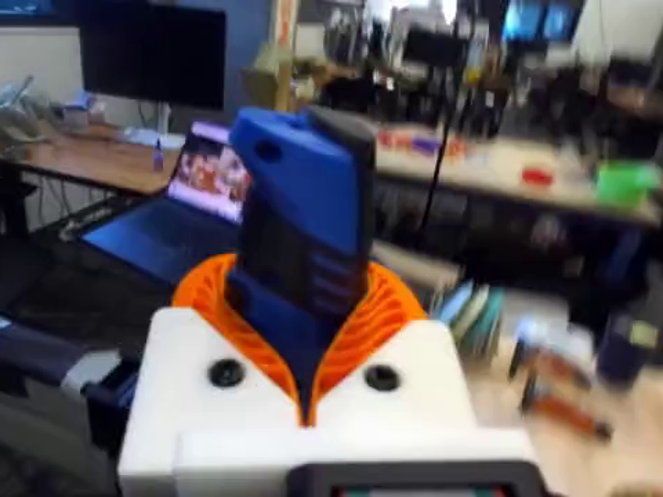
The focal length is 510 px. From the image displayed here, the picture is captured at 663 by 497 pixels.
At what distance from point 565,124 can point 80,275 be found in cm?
424.3

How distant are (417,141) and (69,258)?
1.901m

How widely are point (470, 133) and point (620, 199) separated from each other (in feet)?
3.815

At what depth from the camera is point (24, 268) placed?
1.614 metres

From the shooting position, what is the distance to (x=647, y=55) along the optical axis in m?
5.099

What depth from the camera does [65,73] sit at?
246.5 centimetres

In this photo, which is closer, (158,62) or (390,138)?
(158,62)

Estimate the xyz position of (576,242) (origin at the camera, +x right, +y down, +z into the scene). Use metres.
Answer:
(1.241, -0.033, 2.663)

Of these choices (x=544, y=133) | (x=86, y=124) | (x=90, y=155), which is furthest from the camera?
(x=544, y=133)

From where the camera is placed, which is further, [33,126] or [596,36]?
[596,36]

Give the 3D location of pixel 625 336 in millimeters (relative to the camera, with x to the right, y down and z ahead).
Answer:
(456, 137, 824)

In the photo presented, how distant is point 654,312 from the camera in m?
2.840

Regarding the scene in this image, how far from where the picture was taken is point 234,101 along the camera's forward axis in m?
2.372

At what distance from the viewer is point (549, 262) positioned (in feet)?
8.969

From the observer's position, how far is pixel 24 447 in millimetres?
443

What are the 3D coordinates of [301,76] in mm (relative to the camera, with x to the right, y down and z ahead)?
(-235, -1335, 3886)

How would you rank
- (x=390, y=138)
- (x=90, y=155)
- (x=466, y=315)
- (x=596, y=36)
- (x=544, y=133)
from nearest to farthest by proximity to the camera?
(x=466, y=315) → (x=90, y=155) → (x=390, y=138) → (x=544, y=133) → (x=596, y=36)

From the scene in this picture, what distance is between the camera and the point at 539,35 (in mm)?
5258

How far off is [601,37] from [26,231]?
5.396m

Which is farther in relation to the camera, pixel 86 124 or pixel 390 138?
pixel 390 138

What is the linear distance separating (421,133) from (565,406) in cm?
234.5

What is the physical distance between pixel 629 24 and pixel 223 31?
4.802m

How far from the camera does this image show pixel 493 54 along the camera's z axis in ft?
16.530
